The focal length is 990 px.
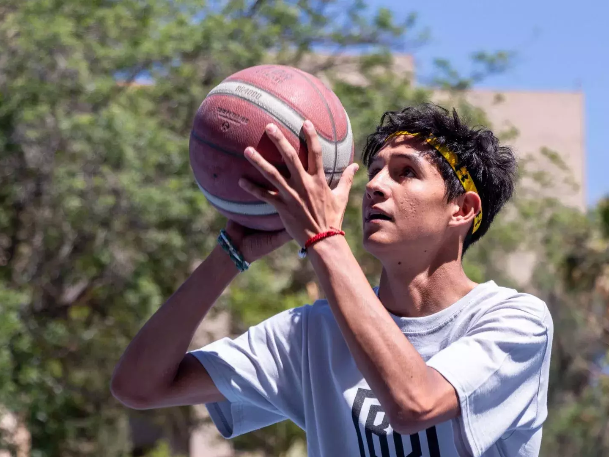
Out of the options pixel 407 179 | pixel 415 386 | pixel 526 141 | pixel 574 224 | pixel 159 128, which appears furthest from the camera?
pixel 526 141

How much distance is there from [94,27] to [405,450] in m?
11.4

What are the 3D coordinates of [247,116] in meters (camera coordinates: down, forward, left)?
(-0.34, 2.99, 0.17)

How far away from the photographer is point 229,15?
1452 centimetres

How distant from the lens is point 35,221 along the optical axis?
13.8m

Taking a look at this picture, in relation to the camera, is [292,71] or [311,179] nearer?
[311,179]

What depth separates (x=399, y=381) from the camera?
8.23 ft

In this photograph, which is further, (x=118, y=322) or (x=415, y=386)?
(x=118, y=322)

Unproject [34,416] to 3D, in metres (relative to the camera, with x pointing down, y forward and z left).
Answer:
(2.54, 13.45, 3.66)

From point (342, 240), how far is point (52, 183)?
10.7 metres

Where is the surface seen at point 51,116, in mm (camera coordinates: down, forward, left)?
(-1424, 12648, 3215)

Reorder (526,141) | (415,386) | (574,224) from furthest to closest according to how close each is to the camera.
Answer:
(526,141) > (574,224) > (415,386)

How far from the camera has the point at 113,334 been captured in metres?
15.6

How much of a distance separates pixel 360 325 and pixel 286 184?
45 cm

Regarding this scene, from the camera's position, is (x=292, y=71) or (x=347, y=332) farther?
(x=292, y=71)

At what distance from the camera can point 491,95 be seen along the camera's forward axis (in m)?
30.6

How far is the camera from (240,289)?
14284 mm

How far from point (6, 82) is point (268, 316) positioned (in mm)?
4802

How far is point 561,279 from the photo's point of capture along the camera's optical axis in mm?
27346

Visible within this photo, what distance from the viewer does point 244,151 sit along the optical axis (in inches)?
113

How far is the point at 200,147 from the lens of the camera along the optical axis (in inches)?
122

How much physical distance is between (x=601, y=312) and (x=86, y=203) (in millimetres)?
17932

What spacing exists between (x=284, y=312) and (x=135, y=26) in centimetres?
1084
